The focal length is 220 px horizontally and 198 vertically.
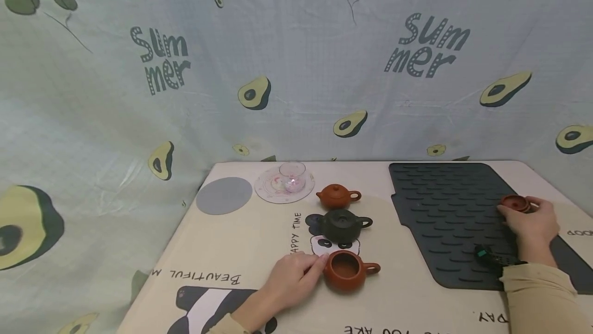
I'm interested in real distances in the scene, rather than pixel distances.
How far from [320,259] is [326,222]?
104 millimetres

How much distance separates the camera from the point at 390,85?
55.2 centimetres

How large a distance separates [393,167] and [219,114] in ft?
1.826

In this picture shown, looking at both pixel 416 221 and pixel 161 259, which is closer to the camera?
pixel 161 259

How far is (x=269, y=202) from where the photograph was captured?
1.984ft

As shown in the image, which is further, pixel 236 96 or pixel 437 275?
pixel 236 96

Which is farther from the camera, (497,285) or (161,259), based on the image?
(161,259)

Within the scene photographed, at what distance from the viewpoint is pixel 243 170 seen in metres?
0.717

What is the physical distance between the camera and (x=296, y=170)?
23.59 inches

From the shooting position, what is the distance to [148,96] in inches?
16.86

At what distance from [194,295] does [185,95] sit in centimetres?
48.6

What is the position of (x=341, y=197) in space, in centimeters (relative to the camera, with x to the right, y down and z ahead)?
(10.6, 8.3, 55.6)

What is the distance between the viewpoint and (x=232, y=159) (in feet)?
2.454

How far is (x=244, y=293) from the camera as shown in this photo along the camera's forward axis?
16.87 inches

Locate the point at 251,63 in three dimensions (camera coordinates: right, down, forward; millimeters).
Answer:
(-111, -268, 517)

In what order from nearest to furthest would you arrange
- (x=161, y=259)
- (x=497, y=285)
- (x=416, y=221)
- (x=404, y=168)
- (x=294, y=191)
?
(x=497, y=285)
(x=161, y=259)
(x=416, y=221)
(x=294, y=191)
(x=404, y=168)

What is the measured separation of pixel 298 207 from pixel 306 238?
0.334 feet

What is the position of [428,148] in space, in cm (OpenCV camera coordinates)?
(40.2, -6.5, 68.8)

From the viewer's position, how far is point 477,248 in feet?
1.482

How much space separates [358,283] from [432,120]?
51.1 cm

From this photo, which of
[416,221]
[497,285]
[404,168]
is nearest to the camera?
[497,285]

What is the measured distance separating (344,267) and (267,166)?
0.417 m

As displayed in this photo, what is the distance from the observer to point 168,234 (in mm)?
523
